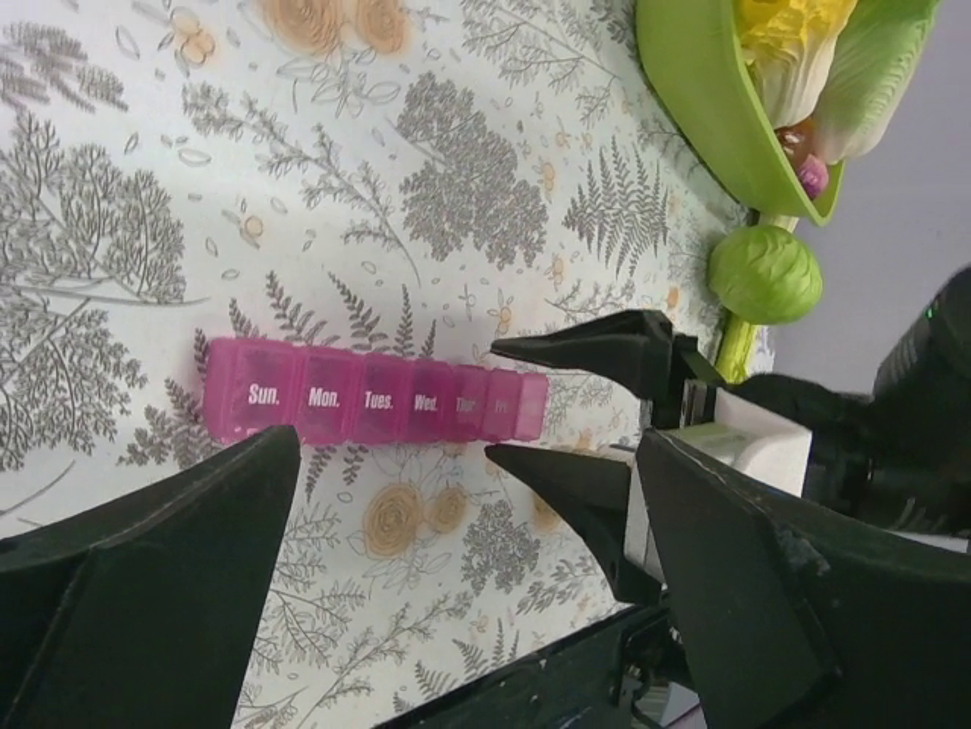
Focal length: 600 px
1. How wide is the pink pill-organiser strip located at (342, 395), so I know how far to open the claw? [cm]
Roughly 4.0 centimetres.
